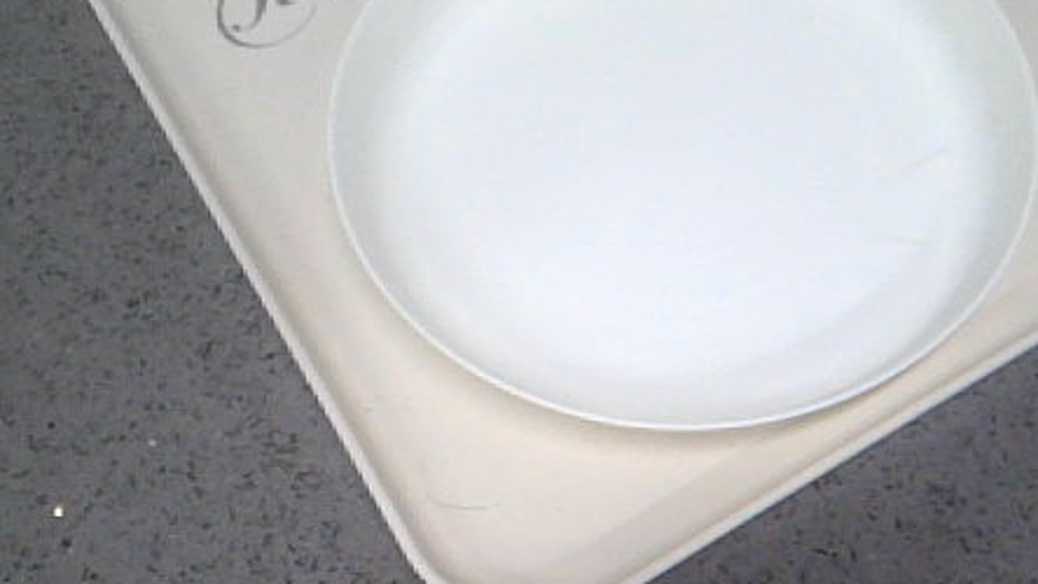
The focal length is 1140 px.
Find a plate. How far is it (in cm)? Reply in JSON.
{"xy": [681, 178], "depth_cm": 31.5}
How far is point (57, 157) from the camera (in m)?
0.325
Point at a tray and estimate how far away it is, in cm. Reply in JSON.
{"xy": [531, 512], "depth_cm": 27.8}
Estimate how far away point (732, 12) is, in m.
0.338
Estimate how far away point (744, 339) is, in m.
0.295
